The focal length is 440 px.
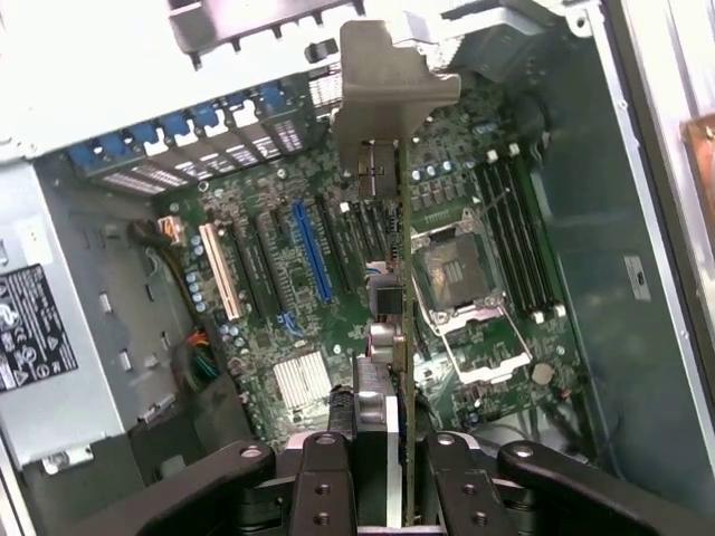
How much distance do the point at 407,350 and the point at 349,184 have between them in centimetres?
28.6

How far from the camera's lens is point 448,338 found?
39.8 centimetres

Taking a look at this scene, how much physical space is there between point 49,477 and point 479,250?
350 millimetres

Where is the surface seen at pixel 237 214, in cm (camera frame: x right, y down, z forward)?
(-10.6, -5.2, 39.1)

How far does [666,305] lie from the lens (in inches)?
10.02

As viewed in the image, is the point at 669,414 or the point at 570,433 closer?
the point at 669,414

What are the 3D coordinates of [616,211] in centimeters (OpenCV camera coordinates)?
(16.6, -3.9, 28.0)

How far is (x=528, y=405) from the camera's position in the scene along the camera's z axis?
1.331 feet

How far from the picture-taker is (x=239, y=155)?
1.147 feet

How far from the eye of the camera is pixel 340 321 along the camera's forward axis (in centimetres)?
39.6

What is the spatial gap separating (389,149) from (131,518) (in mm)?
102

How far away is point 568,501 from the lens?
8.8 cm

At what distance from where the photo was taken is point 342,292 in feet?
1.296

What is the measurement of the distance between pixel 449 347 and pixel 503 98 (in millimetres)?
226

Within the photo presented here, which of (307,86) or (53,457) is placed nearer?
(53,457)

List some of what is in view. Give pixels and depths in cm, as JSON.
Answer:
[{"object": "motherboard", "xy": [279, 335], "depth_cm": 39.6}, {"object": "gpu", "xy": [385, 302], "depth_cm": 13.5}, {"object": "blue clips", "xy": [212, 123], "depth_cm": 27.5}, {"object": "processor socket", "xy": [464, 262], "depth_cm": 39.5}]

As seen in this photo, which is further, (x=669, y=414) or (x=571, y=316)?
(x=571, y=316)

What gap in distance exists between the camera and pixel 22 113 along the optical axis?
0.240 metres
